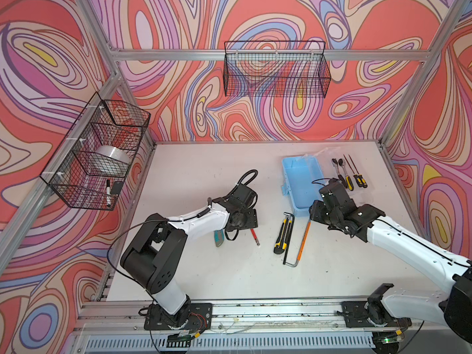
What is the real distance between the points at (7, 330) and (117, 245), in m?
0.41
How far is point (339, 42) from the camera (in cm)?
91.9
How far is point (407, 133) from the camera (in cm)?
110.4
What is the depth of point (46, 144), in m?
0.66
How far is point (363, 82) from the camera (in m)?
1.05
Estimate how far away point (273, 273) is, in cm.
83.7
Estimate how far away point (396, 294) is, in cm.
61.6
